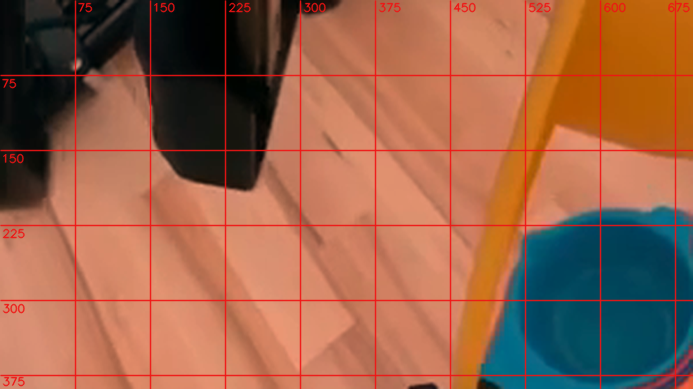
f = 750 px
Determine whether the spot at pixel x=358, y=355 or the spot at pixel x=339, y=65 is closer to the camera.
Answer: The spot at pixel x=358, y=355.
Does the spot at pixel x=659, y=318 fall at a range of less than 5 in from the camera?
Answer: No.
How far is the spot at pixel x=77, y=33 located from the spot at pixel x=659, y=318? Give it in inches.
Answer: 17.7 in.
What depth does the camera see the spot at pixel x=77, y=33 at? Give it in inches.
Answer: 22.1 in.
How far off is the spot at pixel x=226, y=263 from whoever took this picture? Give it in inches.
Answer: 17.6 in.
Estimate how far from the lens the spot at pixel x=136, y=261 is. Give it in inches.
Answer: 18.9 in.
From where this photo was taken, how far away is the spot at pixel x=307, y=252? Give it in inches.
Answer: 16.7 in.
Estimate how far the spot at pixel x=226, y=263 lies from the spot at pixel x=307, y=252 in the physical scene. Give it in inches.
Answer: 2.2 in.
